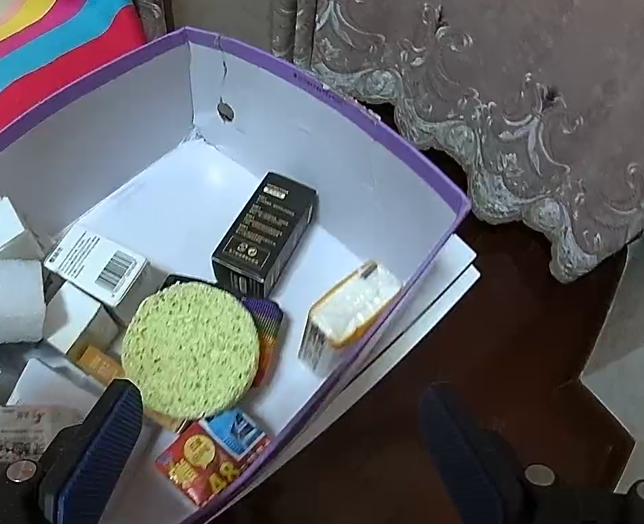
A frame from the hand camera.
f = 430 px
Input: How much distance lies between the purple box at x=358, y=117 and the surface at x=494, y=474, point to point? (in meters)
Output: approx. 0.212 m
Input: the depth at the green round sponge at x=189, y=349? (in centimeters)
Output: approx. 22.1 cm
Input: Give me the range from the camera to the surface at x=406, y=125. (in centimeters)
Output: approx. 97.5 cm
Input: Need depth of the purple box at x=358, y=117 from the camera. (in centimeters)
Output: approx. 24.2 cm
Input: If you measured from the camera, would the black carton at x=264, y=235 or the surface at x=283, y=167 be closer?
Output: the black carton at x=264, y=235
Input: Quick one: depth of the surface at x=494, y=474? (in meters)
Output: approx. 0.073 m
